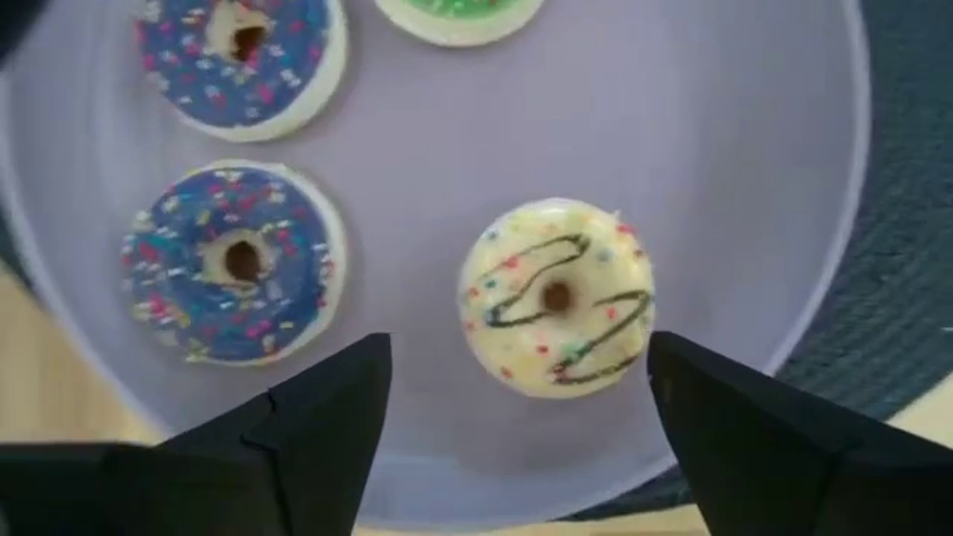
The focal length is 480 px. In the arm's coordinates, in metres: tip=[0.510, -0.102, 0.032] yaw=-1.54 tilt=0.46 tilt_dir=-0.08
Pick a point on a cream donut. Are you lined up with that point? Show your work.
Cream donut: pixel (559, 295)
Where the gripper would land: (523, 356)
Error right in the image: about 0.008 m
Error up in the image: about 0.014 m
Image right, in the arm's axes = (cos(yaw), sin(yaw)) = (cos(-1.54), sin(-1.54)) = (0.031, -1.000)
Image up, in the arm's axes = (-sin(yaw), cos(yaw)) = (1.000, 0.031)
Move = error right * image right + error up * image up = 0.008 * (0.031, -1.000) + 0.014 * (1.000, 0.031) = (0.014, -0.008) m
Goal = tip + move = (0.510, -0.102) + (0.014, -0.008) = (0.524, -0.110) m
Length of the move = sqrt(0.014^2 + (-0.008)^2) = 0.016 m
Lined up (within 0.02 m)? 0.016 < 0.02, so yes
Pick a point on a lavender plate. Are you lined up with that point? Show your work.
Lavender plate: pixel (745, 224)
Where the gripper would land: (523, 356)
Error right in the image: about 0.058 m
Error up in the image: about 0.032 m
Image right, in the arm's axes = (cos(yaw), sin(yaw)) = (cos(-1.54), sin(-1.54)) = (0.031, -1.000)
Image up, in the arm's axes = (-sin(yaw), cos(yaw)) = (1.000, 0.031)
Move = error right * image right + error up * image up = 0.058 * (0.031, -1.000) + 0.032 * (1.000, 0.031) = (0.034, -0.057) m
Goal = tip + move = (0.510, -0.102) + (0.034, -0.057) = (0.544, -0.159) m
Length of the move = sqrt(0.034^2 + (-0.057)^2) = 0.066 m
Lined up (within 0.02 m)? 0.066 >= 0.02, so no
